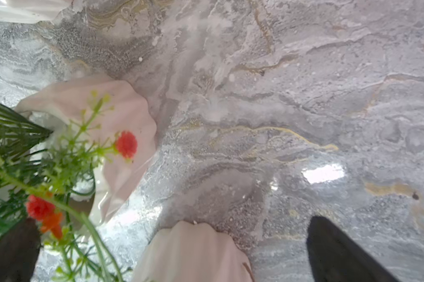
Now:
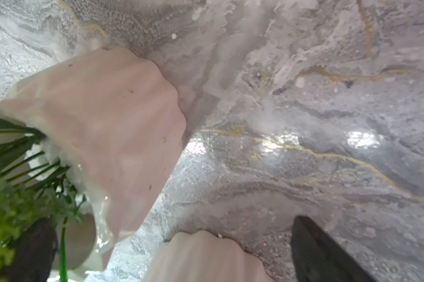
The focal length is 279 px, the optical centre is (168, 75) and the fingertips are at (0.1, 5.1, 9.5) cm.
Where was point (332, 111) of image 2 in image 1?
[256, 95]
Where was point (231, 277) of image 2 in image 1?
[205, 257]
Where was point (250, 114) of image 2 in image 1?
[202, 109]
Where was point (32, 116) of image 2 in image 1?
[45, 105]
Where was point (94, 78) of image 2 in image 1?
[85, 87]
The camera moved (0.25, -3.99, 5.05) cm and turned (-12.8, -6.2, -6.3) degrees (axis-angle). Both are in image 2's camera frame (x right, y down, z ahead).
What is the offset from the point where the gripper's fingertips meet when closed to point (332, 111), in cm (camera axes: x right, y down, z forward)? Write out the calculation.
Same point in image 1: (256, 95)
Lens distortion: small
Corrected for the turn = (256, 95) rotated by (12.8, 6.2, 6.3) degrees = (292, 44)
Disparity in y = 44 - 111 = -67 px
Pixels from centre = 44 - 75 = -31 px
Depth = (focal length × move down - pixels from centre × move ahead) / disparity = (279 × (-3.99) - (-31) × 5.05) / (-67) = (-1113.21 - (-156.55)) / (-67) = -956.66 / (-67) = 14.3 cm
Right of the camera = (x - centre x) × depth / focal length = (332 - 168) × 14.3 / 279 = 8.4 cm
Down from the camera = (y - centre y) × depth / focal length = (111 - 75) × 14.3 / 279 = 1.8 cm
From the fingertips = (right, down, depth) - fingertips = (8.4, 1.8, 14.3) - (0.1, 5.1, 9.5) = (8.3, -3.3, 4.8) cm
Between the fingers? no
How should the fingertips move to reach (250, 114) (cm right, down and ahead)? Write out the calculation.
Same point in image 1: (202, 109)
Lens distortion: small
Corrected for the turn = (202, 109) rotated by (12.8, 6.2, 6.3) degrees = (232, 52)
Disparity in y = 52 - 114 = -62 px
Pixels from centre = 52 - 75 = -23 px
Depth = (focal length × move down - pixels from centre × move ahead) / disparity = (279 × (-3.99) - (-23) × 5.05) / (-62) = (-1113.21 - (-116.15)) / (-62) = -997.06 / (-62) = 16.1 cm
Right of the camera = (x - centre x) × depth / focal length = (250 - 168) × 16.1 / 279 = 4.7 cm
Down from the camera = (y - centre y) × depth / focal length = (114 - 75) × 16.1 / 279 = 2.3 cm
From the fingertips = (right, down, depth) - fingertips = (4.7, 2.3, 16.1) - (0.1, 5.1, 9.5) = (4.6, -2.8, 6.6) cm
Between the fingers? no
